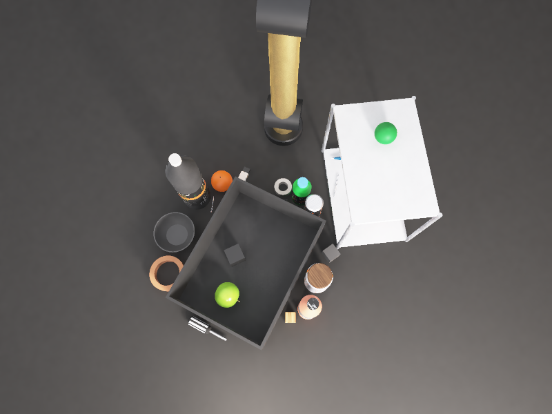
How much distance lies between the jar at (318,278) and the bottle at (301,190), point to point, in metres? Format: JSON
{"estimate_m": 0.3}
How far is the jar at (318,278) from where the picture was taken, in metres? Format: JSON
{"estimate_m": 1.2}
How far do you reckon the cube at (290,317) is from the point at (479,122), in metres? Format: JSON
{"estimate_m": 0.9}
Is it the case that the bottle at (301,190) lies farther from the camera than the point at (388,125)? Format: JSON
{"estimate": true}
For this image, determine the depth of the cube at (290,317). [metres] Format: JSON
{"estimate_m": 1.2}
